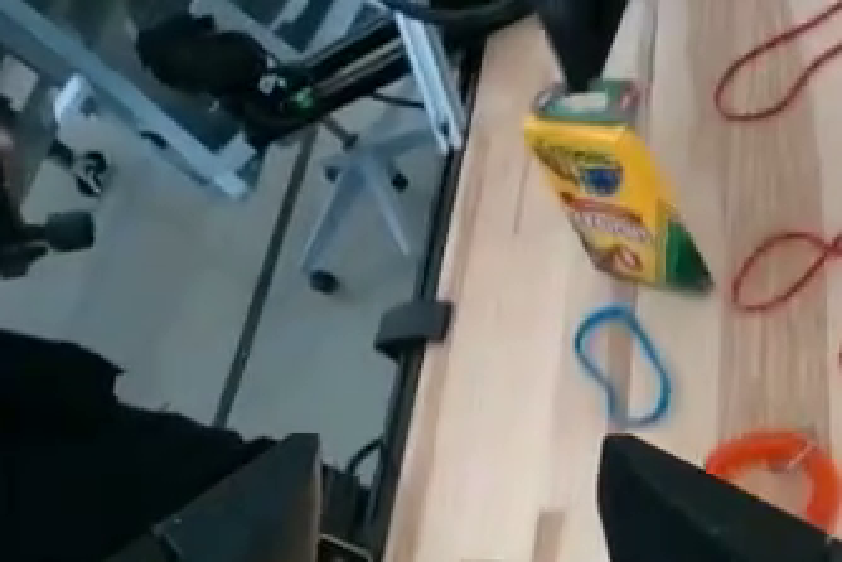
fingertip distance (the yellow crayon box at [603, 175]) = 28.9 cm.
